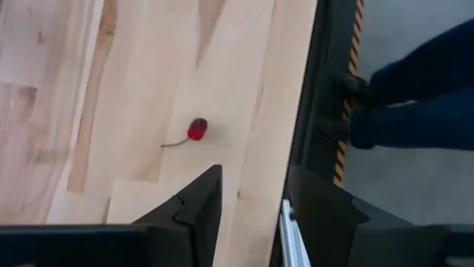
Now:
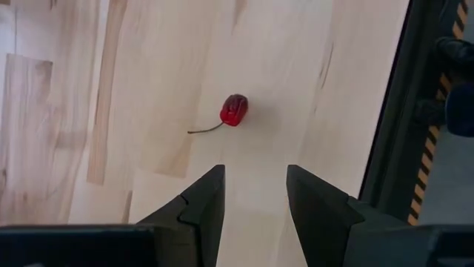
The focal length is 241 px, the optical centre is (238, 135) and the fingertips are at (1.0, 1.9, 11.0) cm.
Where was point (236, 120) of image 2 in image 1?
[199, 136]
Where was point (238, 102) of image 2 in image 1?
[201, 123]
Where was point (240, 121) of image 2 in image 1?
[202, 137]
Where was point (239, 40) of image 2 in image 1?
[200, 79]
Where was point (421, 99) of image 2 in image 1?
[331, 121]
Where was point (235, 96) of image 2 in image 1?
[199, 119]
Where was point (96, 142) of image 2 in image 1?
[78, 157]
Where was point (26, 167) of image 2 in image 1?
[0, 181]
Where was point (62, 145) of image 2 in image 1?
[43, 160]
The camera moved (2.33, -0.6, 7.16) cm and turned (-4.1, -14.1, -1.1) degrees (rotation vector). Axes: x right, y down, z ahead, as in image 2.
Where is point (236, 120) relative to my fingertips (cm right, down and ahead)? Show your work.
In image 1: (199, 136)
Lens distortion: small
Corrected for the turn = (199, 136) rotated by (4.1, 14.1, 1.1) degrees = (259, 119)
Shift in x = 259 - 236 = 23 px
Pixels from centre = 259 - 238 = 21 px
Depth = (focal length · move right - pixels from centre · move ahead) / shift = (241 · 2.33 - 21 · 7.16) / 23 = (561.53 - 150.36) / 23 = 411.17 / 23 = 17.9 cm
Right of the camera = (x - centre x) · depth / focal length = (236 - 238) · 17.9 / 241 = -0.1 cm
Down from the camera = (y - centre y) · depth / focal length = (120 - 135) · 17.9 / 241 = -1.1 cm
Offset = (right, down, depth) - fingertips = (-0.1, -1.1, 17.9) - (1.0, 1.9, 11.0) = (-1.1, -3.0, 6.9) cm
Between the fingers? no
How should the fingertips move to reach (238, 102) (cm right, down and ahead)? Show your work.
In image 1: (201, 123)
Lens distortion: small
Corrected for the turn = (201, 123) rotated by (4.1, 14.1, 1.1) degrees = (261, 106)
Shift in x = 261 - 238 = 23 px
Pixels from centre = 261 - 238 = 23 px
Depth = (focal length · move right - pixels from centre · move ahead) / shift = (241 · 2.33 - 23 · 7.16) / 23 = (561.53 - 164.68) / 23 = 396.85 / 23 = 17.3 cm
Right of the camera = (x - centre x) · depth / focal length = (238 - 238) · 17.3 / 241 = 0.0 cm
Down from the camera = (y - centre y) · depth / focal length = (102 - 135) · 17.3 / 241 = -2.4 cm
Offset = (right, down, depth) - fingertips = (0.0, -2.4, 17.3) - (1.0, 1.9, 11.0) = (-1.0, -4.3, 6.3) cm
Between the fingers? no
